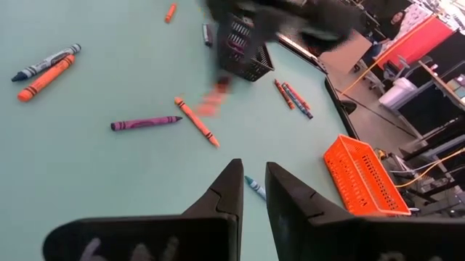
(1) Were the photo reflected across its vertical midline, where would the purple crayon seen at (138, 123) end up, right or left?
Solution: right
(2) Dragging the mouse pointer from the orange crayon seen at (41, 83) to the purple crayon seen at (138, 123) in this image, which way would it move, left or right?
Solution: right
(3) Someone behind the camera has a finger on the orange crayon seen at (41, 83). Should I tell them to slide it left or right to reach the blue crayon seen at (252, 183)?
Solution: right
